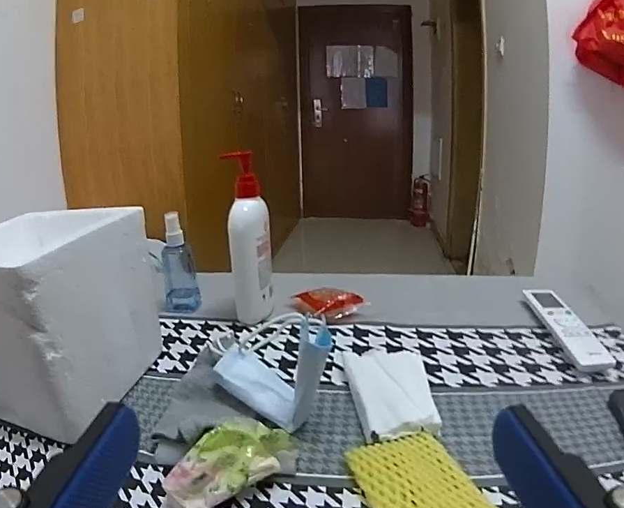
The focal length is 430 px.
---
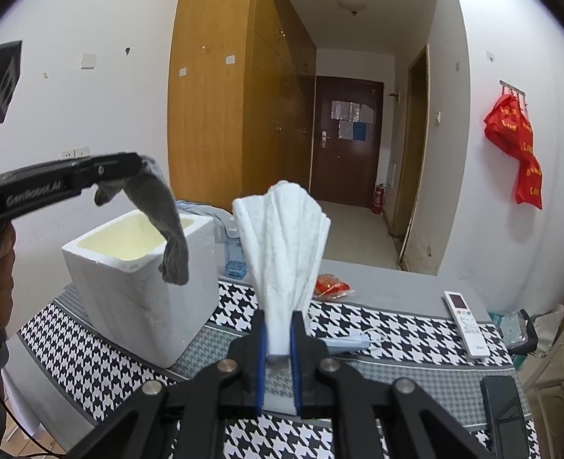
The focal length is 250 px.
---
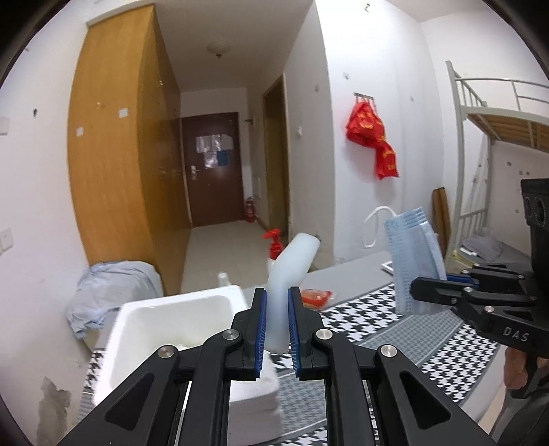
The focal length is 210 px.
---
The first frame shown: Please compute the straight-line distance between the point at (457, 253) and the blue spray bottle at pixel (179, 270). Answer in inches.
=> 106.1 in
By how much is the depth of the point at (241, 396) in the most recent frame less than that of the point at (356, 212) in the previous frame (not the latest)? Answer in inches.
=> 134.3 in
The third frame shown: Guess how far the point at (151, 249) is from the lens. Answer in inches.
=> 49.0 in
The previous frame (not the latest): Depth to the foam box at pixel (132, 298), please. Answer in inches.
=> 8.9 in
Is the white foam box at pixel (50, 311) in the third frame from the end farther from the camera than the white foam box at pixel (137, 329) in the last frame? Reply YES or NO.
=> YES
